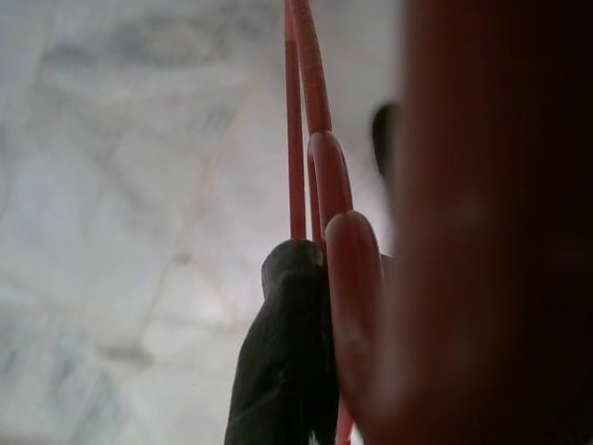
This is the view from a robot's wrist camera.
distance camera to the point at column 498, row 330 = 3.2 in
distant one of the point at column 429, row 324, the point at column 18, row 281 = The point at column 18, row 281
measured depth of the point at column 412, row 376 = 3.1 in
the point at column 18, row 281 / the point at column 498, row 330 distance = 36.3 in
